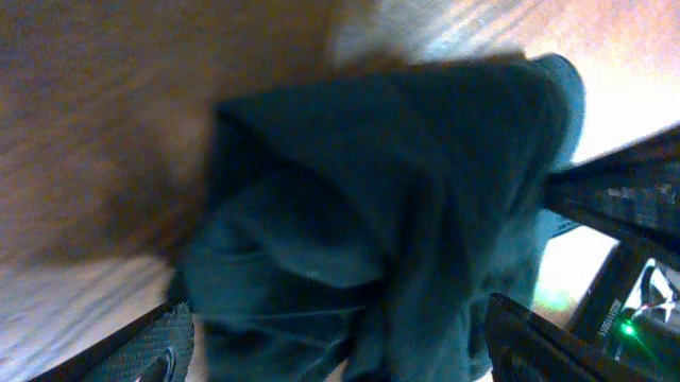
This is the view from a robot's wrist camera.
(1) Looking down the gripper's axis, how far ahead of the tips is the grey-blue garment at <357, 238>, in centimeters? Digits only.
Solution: 2
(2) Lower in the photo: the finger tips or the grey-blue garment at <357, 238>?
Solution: the finger tips
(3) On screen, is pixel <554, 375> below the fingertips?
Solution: yes
